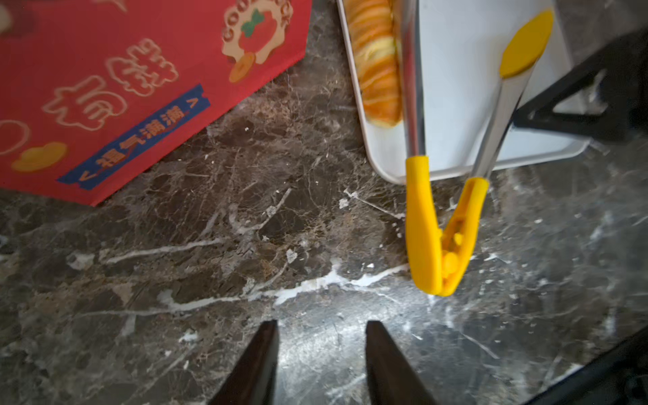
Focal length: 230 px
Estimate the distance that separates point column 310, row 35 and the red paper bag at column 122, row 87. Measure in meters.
About 0.168 metres
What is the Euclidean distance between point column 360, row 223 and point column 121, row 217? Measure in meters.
About 0.190 metres
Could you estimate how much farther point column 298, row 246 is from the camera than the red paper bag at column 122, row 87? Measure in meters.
About 0.077 metres
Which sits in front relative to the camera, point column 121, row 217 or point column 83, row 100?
Point column 83, row 100
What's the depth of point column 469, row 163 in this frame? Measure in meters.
About 0.231 metres
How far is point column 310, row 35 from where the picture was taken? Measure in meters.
About 0.219 metres
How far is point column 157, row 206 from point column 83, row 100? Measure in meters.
About 0.085 metres
